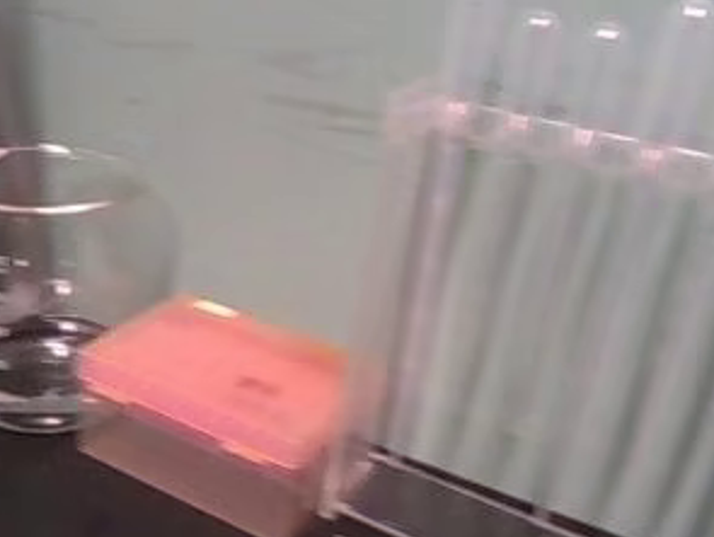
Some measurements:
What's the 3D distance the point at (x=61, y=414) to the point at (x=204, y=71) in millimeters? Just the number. 176
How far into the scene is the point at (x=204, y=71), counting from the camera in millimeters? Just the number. 451
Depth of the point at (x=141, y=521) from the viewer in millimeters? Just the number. 393
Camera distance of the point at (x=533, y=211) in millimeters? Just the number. 405
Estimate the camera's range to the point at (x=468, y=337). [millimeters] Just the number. 436
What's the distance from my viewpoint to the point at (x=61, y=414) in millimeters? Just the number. 436
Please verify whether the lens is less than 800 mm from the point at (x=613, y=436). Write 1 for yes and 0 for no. 1
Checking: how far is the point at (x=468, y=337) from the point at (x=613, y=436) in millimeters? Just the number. 74
